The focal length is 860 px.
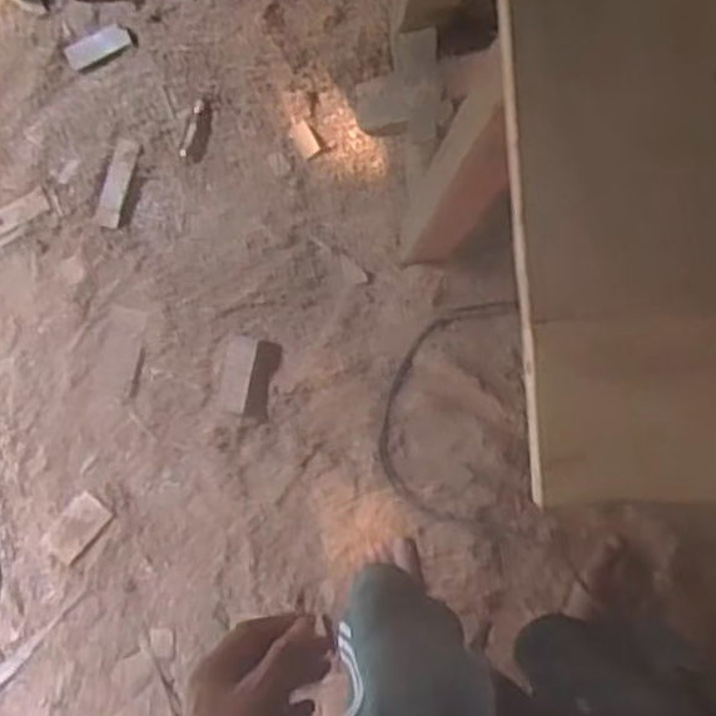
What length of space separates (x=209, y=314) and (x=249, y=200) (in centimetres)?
16.6

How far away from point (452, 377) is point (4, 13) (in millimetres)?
764

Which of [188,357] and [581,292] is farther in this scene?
[188,357]

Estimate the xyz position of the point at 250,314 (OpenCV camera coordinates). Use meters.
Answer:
(-0.148, -0.060, 1.195)

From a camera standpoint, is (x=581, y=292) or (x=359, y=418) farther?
(x=359, y=418)

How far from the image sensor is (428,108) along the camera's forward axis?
3.195ft

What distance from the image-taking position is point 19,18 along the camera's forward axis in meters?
1.14

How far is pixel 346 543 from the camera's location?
1.22 m

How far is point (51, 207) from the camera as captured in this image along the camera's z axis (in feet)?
3.82

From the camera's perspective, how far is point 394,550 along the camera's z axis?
3.968ft

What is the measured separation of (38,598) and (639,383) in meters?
1.04

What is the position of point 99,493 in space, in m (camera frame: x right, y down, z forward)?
(-0.363, 0.191, 1.221)

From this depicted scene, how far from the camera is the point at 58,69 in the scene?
1.16 m

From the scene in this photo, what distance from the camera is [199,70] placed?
1.15 meters

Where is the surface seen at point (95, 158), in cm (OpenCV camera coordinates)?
(-35.1, -26.7, 116.9)

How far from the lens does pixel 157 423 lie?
1218mm

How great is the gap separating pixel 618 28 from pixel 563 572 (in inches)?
35.76

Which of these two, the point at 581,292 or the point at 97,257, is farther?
the point at 97,257

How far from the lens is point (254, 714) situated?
496 millimetres

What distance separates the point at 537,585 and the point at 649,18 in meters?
0.91

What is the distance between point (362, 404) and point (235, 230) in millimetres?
297
